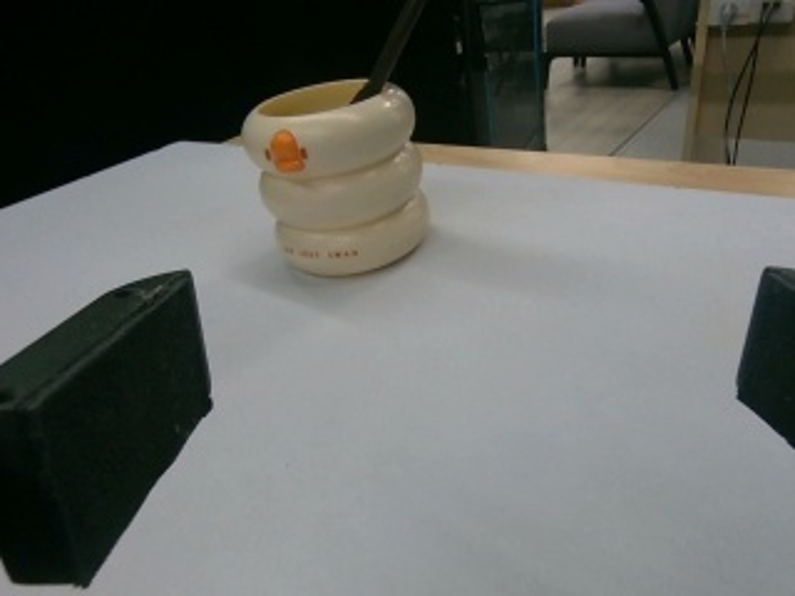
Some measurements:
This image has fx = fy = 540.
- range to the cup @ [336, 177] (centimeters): 30
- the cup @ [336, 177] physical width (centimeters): 10
